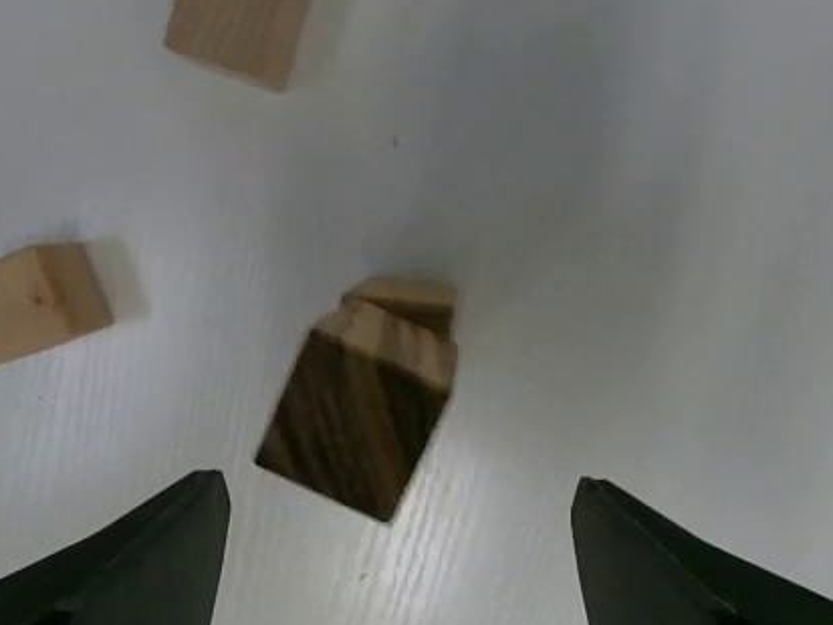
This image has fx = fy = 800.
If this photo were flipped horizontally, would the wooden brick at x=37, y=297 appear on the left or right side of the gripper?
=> right
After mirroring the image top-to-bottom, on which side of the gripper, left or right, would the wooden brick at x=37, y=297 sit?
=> left
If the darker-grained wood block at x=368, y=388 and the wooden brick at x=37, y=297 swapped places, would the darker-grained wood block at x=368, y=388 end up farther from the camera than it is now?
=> yes
